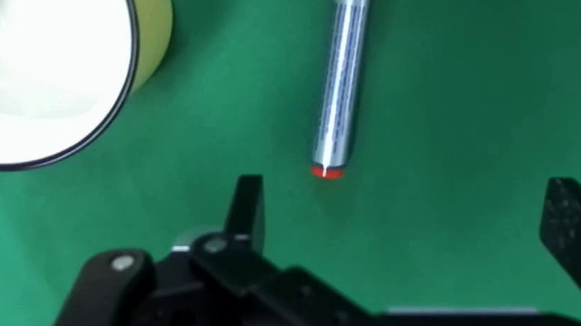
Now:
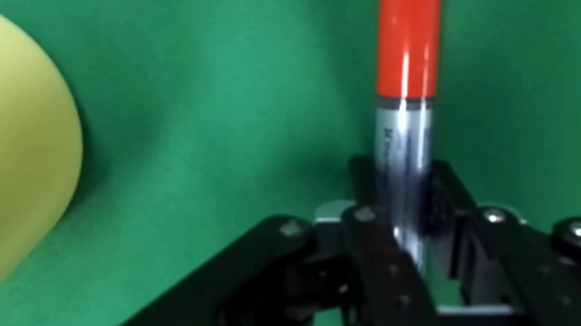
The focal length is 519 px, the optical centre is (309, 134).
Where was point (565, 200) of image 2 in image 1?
[493, 73]
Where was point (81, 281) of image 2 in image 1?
[164, 119]
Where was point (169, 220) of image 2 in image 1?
[226, 78]
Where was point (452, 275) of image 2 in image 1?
on the gripper
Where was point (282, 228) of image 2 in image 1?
on the gripper
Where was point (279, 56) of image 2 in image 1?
out of view
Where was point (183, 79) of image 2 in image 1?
out of view
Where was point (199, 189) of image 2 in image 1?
[247, 56]
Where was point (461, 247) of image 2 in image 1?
on the gripper
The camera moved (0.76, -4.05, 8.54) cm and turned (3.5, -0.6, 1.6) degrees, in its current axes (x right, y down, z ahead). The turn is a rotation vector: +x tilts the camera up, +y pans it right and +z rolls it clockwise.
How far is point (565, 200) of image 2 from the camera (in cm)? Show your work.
In image 1: (493, 73)
Lens distortion: small
Corrected for the turn = (493, 73) rotated by (-3.5, 0.6, -1.6) degrees = (497, 100)
Shift in y = 100 − 200 = -100 px
Pixels from centre = 100 − 134 = -34 px
Depth = (focal length × move down − pixels from centre × move ahead) / shift = (519 × (-4.05) − (-34) × 8.54) / (-100) = (-2101.95 − (-290.36)) / (-100) = -1811.59 / (-100) = 18.1 cm
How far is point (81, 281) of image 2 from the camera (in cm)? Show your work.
In image 1: (164, 119)
Lens distortion: small
Corrected for the turn = (164, 119) rotated by (-3.5, 0.6, -1.6) degrees = (170, 155)
Shift in y = 155 − 281 = -126 px
Pixels from centre = 155 − 134 = 21 px
Depth = (focal length × move down − pixels from centre × move ahead) / shift = (519 × (-4.05) − 21 × 8.54) / (-126) = (-2101.95 − 179.34) / (-126) = -2281.29 / (-126) = 18.1 cm
